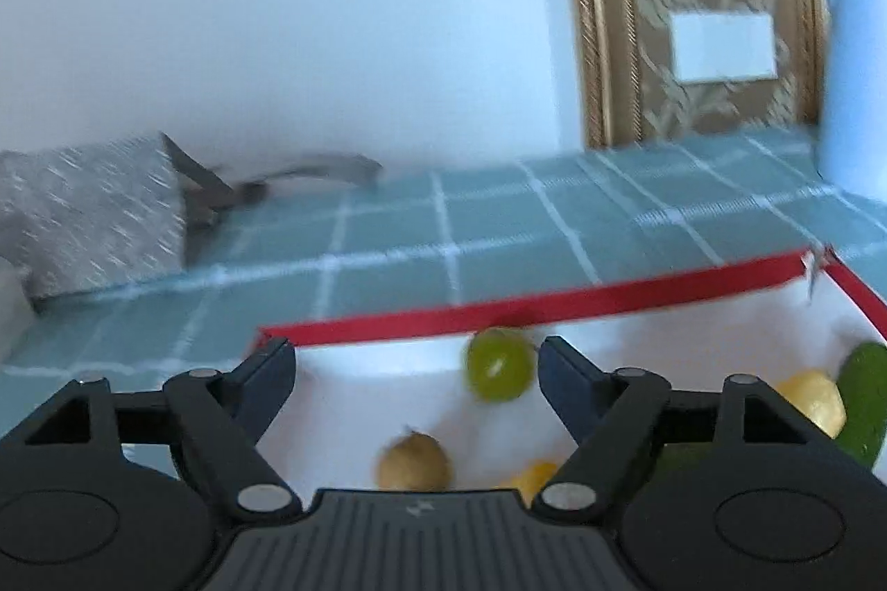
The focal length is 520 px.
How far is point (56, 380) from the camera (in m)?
0.28
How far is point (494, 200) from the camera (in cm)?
45.5
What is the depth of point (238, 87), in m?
0.65
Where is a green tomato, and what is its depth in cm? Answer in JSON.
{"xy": [498, 355], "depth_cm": 22.4}
